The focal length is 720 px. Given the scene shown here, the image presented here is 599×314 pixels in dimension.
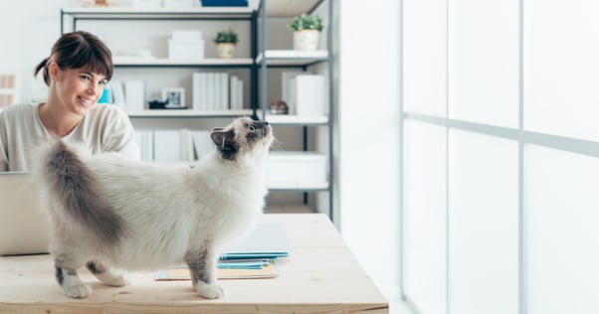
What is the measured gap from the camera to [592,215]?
1.73 m

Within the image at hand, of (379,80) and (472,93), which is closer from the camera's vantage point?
(472,93)

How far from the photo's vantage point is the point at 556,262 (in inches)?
76.0

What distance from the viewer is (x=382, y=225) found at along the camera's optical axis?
351cm

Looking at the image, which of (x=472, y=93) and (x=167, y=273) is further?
(x=472, y=93)

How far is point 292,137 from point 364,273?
3242 mm

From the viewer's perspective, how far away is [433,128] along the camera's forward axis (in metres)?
3.13

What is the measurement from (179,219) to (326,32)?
269 centimetres

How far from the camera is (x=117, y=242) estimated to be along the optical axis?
1.11m

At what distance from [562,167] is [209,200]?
1119 millimetres

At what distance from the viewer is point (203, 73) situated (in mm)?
4453

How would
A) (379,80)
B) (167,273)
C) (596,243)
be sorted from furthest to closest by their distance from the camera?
(379,80) → (596,243) → (167,273)

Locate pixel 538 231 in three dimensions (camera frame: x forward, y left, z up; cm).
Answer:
(204, -68, -21)

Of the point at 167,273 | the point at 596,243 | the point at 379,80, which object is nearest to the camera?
the point at 167,273

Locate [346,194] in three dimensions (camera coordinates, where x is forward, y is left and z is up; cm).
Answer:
(348, -23, -18)

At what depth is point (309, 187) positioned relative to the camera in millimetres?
3535

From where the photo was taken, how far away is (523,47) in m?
2.07

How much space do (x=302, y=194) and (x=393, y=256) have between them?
3.70 ft

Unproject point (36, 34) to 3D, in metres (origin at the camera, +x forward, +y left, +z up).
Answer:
(4.43, 1.62, 0.76)

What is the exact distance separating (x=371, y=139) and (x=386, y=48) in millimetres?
444

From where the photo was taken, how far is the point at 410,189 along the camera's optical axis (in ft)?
11.3

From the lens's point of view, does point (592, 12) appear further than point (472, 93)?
No

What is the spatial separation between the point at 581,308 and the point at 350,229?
1.76 m
